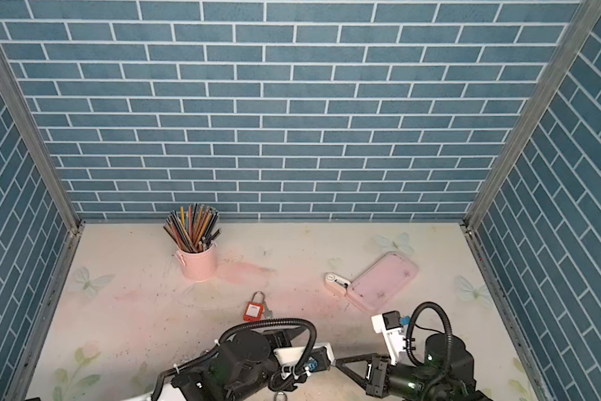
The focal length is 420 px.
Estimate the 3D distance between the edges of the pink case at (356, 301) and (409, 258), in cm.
20.6
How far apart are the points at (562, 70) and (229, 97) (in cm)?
72.5
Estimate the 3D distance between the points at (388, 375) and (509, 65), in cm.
73.8
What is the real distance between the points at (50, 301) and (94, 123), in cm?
47.7
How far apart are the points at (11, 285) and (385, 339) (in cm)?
83.0
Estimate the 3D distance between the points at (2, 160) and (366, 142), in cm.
86.1
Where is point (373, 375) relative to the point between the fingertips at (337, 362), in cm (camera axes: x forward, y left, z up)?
-5.6, -5.1, -0.9
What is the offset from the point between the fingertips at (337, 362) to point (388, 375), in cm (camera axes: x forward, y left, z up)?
-7.3, -7.3, -0.3
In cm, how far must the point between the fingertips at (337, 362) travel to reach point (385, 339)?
10.5
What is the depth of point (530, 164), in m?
1.02
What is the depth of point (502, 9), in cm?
83.6
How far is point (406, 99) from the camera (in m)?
0.98
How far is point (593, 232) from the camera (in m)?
0.83
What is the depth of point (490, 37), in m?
0.88
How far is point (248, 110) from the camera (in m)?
1.00
